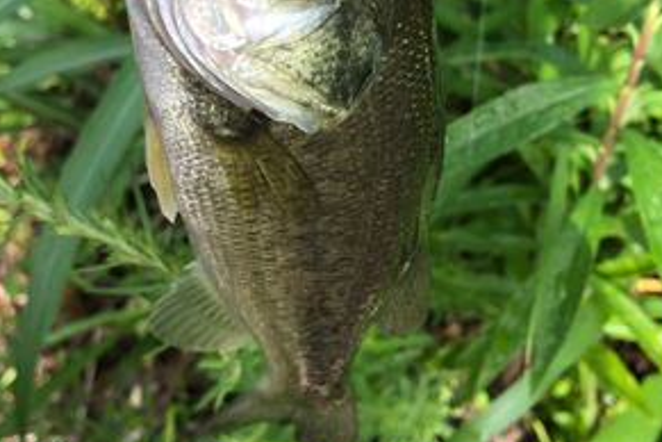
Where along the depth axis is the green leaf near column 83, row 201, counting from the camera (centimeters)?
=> 28.0
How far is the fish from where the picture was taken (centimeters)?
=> 17.8
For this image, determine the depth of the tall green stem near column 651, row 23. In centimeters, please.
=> 25.4
